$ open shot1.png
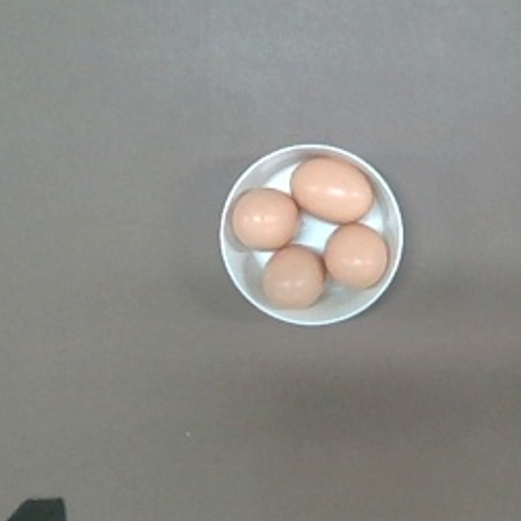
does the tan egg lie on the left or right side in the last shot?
Right
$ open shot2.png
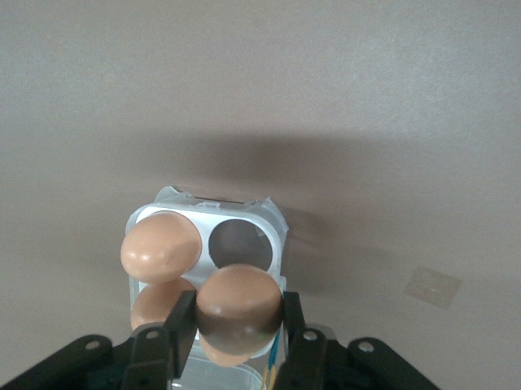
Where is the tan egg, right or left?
Left
